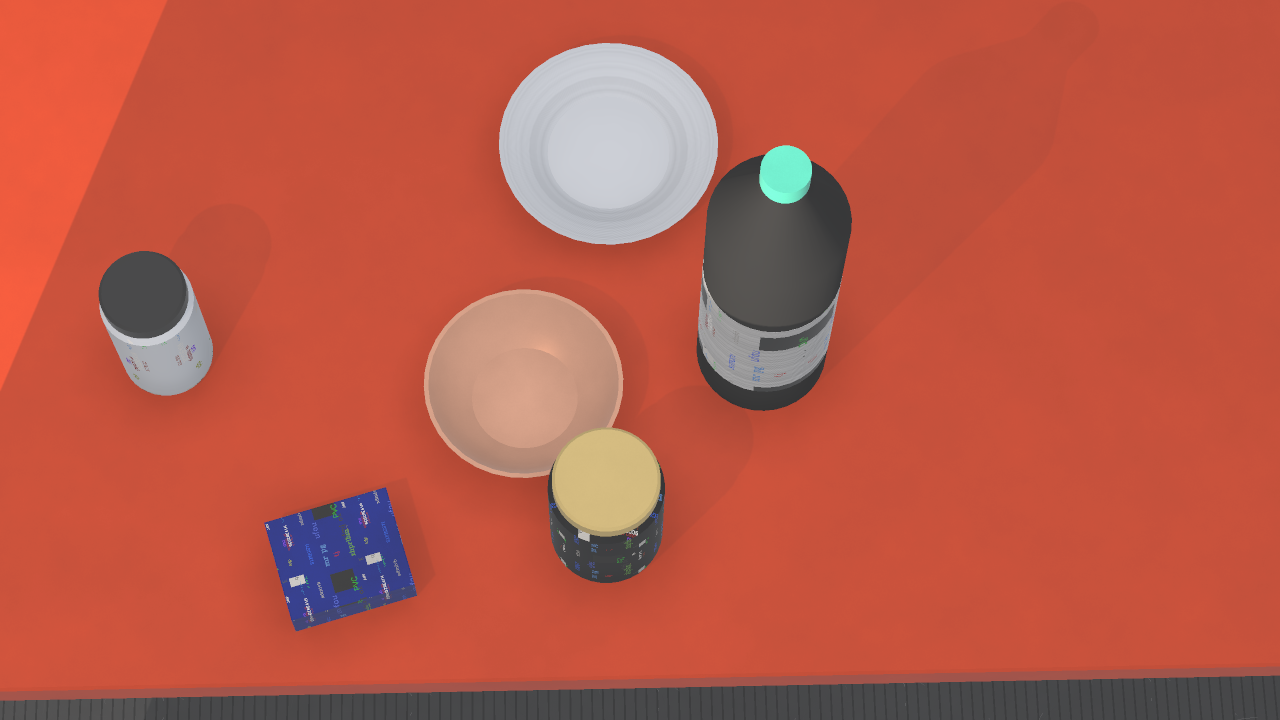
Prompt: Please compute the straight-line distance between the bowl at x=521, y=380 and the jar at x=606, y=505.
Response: approx. 0.18 m

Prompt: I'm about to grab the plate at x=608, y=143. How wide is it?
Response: approx. 0.15 m

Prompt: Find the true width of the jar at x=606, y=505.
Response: approx. 0.07 m

